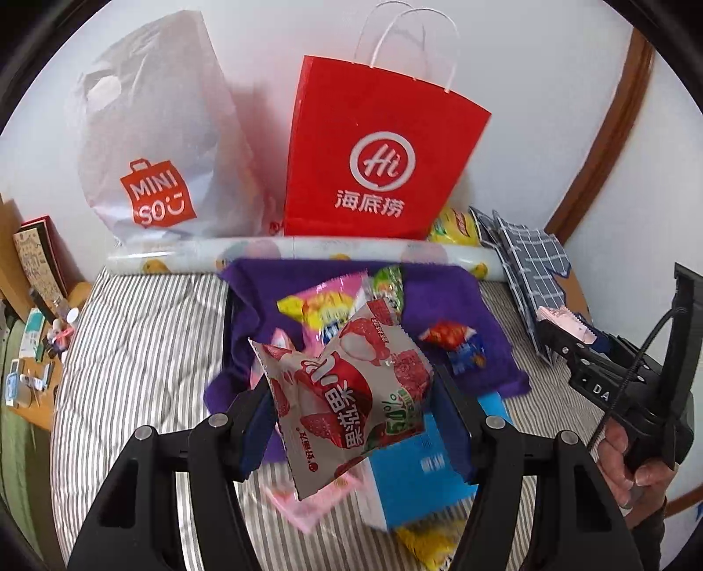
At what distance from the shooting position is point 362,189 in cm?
33.7

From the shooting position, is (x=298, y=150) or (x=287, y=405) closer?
(x=287, y=405)

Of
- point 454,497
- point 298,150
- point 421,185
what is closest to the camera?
point 454,497

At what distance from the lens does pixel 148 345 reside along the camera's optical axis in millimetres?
230

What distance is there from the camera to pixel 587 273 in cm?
51.7

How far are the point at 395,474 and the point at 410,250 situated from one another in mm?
292

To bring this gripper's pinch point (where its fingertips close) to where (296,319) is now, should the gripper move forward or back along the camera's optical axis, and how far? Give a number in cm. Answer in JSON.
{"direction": "forward", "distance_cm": 14.1}

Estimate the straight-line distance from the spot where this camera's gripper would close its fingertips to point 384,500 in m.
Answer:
0.112

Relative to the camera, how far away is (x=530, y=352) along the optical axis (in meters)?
0.370

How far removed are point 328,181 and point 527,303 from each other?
0.366 metres

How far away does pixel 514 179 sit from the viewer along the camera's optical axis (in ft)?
1.586

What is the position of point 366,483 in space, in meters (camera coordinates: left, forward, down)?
(-0.007, 0.173, 0.143)

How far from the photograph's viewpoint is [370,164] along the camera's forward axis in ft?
1.017

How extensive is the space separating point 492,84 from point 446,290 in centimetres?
38.0

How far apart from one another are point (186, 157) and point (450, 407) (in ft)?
1.008

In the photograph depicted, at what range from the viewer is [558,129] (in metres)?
0.378

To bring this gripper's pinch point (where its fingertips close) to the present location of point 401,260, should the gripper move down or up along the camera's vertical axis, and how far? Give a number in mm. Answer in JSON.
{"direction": "up", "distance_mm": 88}

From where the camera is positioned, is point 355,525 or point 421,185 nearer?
point 355,525

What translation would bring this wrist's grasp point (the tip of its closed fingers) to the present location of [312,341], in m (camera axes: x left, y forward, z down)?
(0.039, 0.103, 0.003)

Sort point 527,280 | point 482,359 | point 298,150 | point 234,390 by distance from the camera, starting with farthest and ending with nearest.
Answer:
point 527,280 > point 482,359 > point 298,150 > point 234,390

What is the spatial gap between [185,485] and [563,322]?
35.0 cm

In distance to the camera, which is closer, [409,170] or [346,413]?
[346,413]

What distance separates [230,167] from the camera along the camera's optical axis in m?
0.258

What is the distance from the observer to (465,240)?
1.548ft

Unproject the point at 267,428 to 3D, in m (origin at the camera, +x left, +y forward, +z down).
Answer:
(0.031, 0.081, 0.044)

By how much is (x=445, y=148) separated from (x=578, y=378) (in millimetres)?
298

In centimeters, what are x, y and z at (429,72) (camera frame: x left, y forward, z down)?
(-10.9, 29.6, -34.6)
